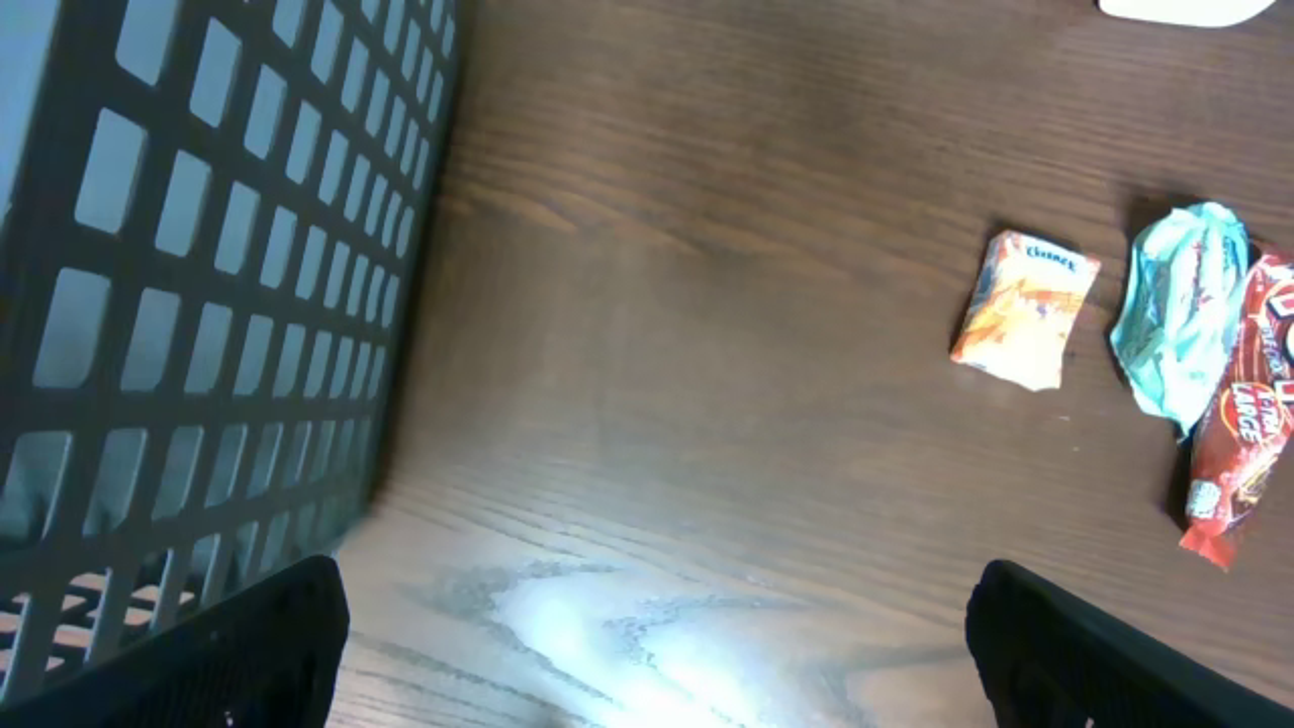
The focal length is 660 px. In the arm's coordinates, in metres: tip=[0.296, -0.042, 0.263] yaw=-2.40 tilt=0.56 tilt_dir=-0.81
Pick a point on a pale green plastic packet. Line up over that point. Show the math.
Pale green plastic packet: pixel (1175, 332)
Going straight down, the gripper lands at: (654, 478)
Error right in the picture ≈ 0.262 m
Error up in the picture ≈ 0.077 m
Picture right, in the arm's axes = (cos(yaw), sin(yaw)) = (cos(-2.40), sin(-2.40)) = (-0.737, -0.675)
Picture up, in the arm's axes = (-sin(yaw), cos(yaw)) = (0.675, -0.737)
Move = error right · picture right + error up · picture up = 0.262 · (-0.737, -0.675) + 0.077 · (0.675, -0.737) = (-0.141, -0.234) m
Target = tip + move = (0.296, -0.042) + (-0.141, -0.234) = (0.155, -0.276) m
Distance to move = √((-0.141)² + (-0.234)²) = 0.273 m
Lined up to begin with (within 0.02 m)? 0.273 ≥ 0.02, so no
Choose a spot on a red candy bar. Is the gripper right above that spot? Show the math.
Red candy bar: pixel (1246, 425)
Going straight down, the gripper lands at: (654, 478)
Error right in the picture ≈ 0.307 m
Error up in the picture ≈ 0.031 m
Picture right, in the arm's axes = (cos(yaw), sin(yaw)) = (cos(-2.40), sin(-2.40)) = (-0.737, -0.675)
Picture up, in the arm's axes = (-sin(yaw), cos(yaw)) = (0.675, -0.737)
Move = error right · picture right + error up · picture up = 0.307 · (-0.737, -0.675) + 0.031 · (0.675, -0.737) = (-0.205, -0.230) m
Target = tip + move = (0.296, -0.042) + (-0.205, -0.230) = (0.091, -0.272) m
Distance to move = √((-0.205)² + (-0.230)²) = 0.308 m
Lined up (within 0.02 m)? 0.308 ≥ 0.02, so no
